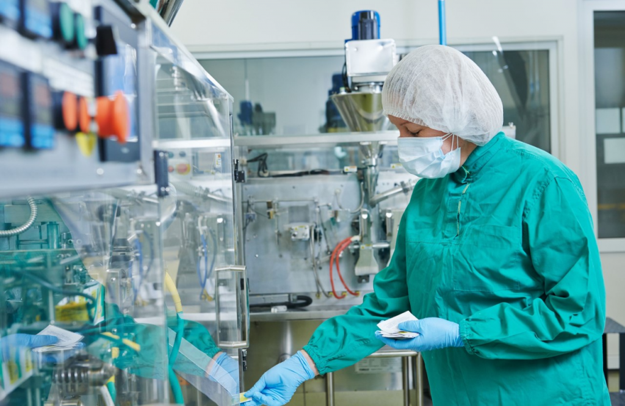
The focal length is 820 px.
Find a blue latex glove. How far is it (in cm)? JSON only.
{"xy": [426, 335], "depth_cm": 173.5}
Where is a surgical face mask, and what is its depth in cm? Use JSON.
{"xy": [428, 155], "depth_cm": 187.4}
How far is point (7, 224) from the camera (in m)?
1.583
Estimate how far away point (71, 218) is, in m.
1.484
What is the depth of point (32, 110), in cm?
103.9
